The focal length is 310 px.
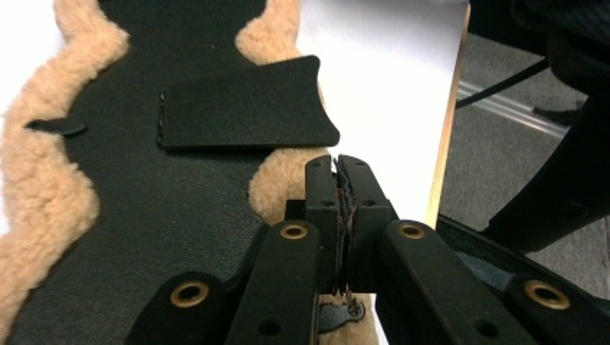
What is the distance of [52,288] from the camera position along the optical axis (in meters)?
0.096

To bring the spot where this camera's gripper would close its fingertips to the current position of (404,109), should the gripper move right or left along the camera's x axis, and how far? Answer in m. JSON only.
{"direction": "right", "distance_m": 0.048}

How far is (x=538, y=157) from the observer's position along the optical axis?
88.7cm

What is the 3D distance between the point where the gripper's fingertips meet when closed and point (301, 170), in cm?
1.3

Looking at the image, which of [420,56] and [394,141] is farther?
[420,56]

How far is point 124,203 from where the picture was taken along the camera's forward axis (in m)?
0.111

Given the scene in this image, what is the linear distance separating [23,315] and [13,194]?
0.041m

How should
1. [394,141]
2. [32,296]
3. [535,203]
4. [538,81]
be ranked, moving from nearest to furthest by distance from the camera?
[32,296] → [394,141] → [535,203] → [538,81]

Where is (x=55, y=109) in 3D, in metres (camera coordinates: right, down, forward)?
(-0.101, -0.025, 0.125)

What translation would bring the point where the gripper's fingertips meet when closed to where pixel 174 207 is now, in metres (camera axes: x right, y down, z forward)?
(-0.057, 0.011, 0.002)

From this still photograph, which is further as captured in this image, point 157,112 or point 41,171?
point 157,112

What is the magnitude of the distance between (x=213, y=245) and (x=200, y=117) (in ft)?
0.176

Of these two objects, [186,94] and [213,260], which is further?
[186,94]

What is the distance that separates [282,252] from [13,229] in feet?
0.316

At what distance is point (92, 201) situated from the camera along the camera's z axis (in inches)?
4.28

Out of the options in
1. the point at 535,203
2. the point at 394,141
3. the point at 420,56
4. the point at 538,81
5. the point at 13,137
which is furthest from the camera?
the point at 538,81

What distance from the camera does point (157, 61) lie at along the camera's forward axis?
14.6 centimetres

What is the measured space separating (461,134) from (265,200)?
3.016 ft

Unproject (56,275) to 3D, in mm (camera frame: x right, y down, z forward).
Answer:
(-78, 32, 98)

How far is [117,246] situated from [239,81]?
0.081 meters

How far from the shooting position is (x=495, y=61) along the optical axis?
3.374 ft

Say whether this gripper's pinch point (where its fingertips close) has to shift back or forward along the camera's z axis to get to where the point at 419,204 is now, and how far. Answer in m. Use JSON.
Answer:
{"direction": "forward", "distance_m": 0.041}

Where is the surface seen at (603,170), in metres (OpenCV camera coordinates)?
(0.226, -0.002, 0.236)

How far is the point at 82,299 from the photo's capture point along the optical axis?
95mm

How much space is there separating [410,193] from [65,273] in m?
0.142

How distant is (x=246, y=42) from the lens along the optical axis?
0.156 m

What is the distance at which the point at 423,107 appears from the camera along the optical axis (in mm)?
184
